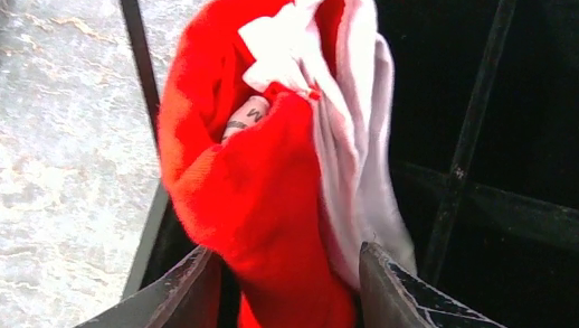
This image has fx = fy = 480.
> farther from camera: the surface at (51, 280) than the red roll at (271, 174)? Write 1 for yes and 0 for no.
1
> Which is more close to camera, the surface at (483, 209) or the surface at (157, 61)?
The surface at (483, 209).
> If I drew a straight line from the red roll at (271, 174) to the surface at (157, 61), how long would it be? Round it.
17 cm.
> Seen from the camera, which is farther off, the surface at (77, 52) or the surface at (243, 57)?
The surface at (77, 52).
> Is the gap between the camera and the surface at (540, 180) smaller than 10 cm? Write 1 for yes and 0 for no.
0
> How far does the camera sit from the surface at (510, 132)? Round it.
20 cm.
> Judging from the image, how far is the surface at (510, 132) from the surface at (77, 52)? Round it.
23 cm.
